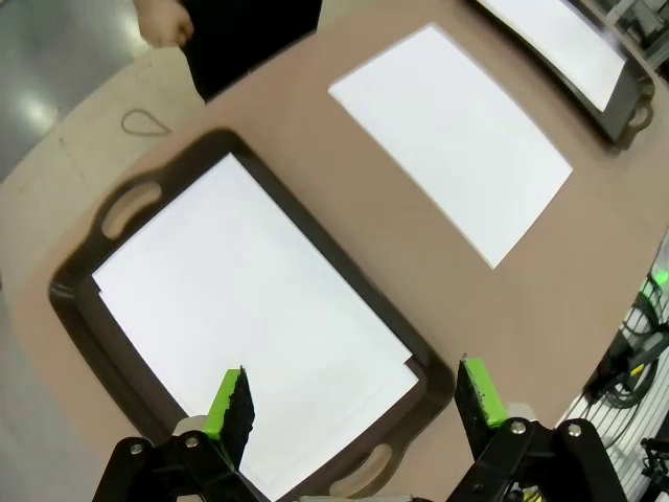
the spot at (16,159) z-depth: 49.9 in
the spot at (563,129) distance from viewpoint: 18.6 in
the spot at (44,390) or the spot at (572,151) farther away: the spot at (44,390)
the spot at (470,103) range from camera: 18.1 in
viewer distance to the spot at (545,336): 16.3 in
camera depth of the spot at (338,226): 16.3 in
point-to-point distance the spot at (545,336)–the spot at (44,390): 64.5 in
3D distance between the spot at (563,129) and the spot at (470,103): 6.4 in
